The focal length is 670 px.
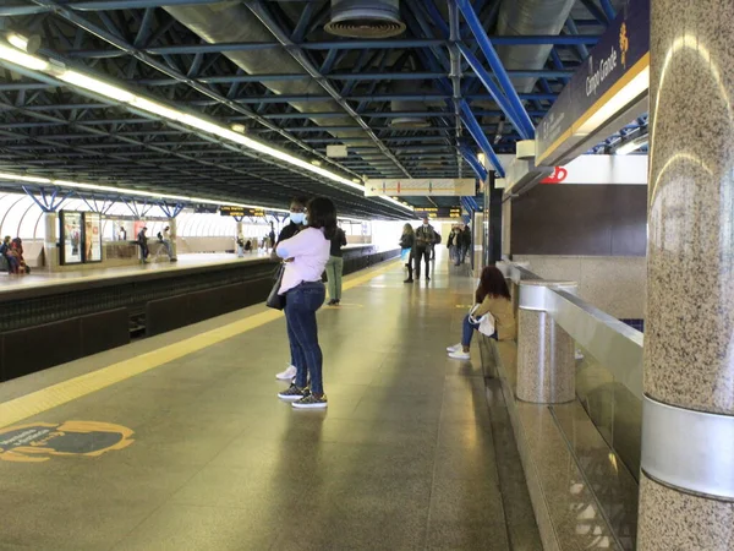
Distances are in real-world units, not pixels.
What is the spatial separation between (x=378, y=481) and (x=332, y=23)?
483 centimetres

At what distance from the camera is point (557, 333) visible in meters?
4.80

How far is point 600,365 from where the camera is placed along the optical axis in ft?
11.2

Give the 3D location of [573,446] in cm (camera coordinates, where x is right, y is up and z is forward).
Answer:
(117, -97, 382)

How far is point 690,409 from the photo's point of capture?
1.67 metres

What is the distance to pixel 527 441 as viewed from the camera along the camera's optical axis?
13.4 ft

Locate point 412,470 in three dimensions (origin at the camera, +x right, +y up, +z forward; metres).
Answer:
(0.28, -1.20, 4.14)

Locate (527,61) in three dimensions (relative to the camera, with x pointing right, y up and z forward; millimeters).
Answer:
(2360, 3132, 9867)

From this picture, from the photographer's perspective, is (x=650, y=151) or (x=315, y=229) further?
(x=315, y=229)

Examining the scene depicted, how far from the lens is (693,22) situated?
164cm

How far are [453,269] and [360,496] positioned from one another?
23338 mm

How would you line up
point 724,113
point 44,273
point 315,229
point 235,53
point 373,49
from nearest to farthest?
point 724,113, point 315,229, point 235,53, point 373,49, point 44,273

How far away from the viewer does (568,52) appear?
11.2 metres

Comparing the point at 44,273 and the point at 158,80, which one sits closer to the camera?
the point at 158,80

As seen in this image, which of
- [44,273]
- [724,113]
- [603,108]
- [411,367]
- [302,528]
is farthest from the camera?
[44,273]

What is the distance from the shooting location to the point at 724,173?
158 centimetres

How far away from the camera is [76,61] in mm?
9758

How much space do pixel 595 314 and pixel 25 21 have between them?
8.96 m

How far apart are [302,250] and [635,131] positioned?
13.7 metres

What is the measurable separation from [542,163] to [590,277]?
7175 millimetres

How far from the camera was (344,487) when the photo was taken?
12.7ft

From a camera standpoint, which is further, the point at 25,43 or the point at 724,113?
the point at 25,43

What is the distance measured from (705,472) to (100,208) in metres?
59.7
